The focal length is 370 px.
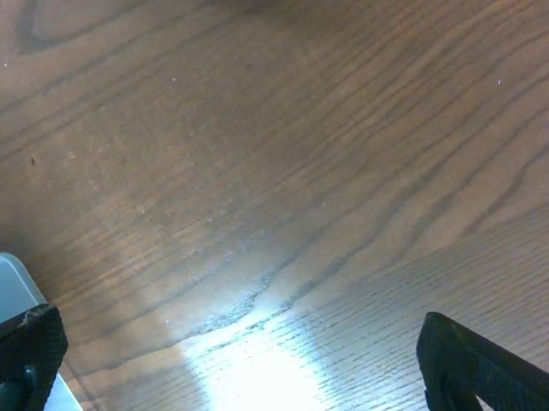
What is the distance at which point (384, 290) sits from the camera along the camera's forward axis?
259mm

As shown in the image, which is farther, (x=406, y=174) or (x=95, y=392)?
(x=95, y=392)

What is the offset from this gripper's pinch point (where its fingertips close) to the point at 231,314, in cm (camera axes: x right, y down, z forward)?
(-2.1, 4.3, 16.9)

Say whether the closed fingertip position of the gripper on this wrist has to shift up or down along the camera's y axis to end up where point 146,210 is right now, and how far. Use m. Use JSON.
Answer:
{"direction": "up", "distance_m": 0.031}

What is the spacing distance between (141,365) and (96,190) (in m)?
0.136

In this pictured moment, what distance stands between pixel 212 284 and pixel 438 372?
0.625 feet

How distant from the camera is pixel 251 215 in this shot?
25.4 cm

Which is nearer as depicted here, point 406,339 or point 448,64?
point 448,64

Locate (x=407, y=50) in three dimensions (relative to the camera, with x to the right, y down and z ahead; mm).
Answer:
(82, -97, 239)

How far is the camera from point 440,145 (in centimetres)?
24.6

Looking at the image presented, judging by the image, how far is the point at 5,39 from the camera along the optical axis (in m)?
0.240

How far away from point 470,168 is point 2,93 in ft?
1.060

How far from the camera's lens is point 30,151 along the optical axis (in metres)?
0.250

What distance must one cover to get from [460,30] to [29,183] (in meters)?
0.306

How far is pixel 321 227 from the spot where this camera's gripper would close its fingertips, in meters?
0.166

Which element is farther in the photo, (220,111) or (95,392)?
(95,392)

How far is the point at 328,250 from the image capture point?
0.256 m

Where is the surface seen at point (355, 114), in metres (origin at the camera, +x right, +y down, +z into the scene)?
(0.051, -0.058, 0.244)

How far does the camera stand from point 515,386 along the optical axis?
0.219ft

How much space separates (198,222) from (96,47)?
5.45 inches

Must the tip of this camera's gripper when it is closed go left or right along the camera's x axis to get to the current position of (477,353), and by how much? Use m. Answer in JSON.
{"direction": "right", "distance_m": 0.049}

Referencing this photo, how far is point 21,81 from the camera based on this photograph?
9.59 inches

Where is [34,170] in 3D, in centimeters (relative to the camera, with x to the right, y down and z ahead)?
(-17.4, -2.5, 25.2)

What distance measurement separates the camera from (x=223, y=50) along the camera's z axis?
240 millimetres

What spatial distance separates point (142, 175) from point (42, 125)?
0.267 ft
